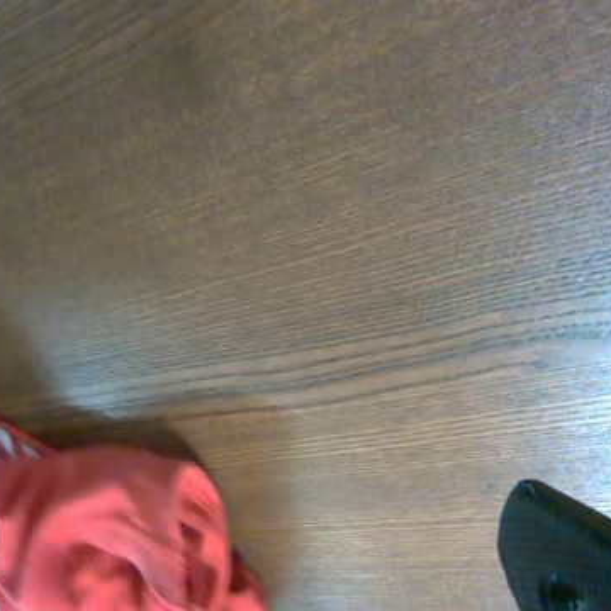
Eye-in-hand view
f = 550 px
Q: Should the hand be moved left or right to match up with the cloth at [111, 542]?
A: Left.
Q: Forward gap along the approach axis between gripper tips and the cloth at [111, 542]?
A: 12.9 centimetres.
Q: In the gripper's frame, where vertically is the cloth at [111, 542] compared with the gripper's line of pointing?
A: Down: 15.2 centimetres.
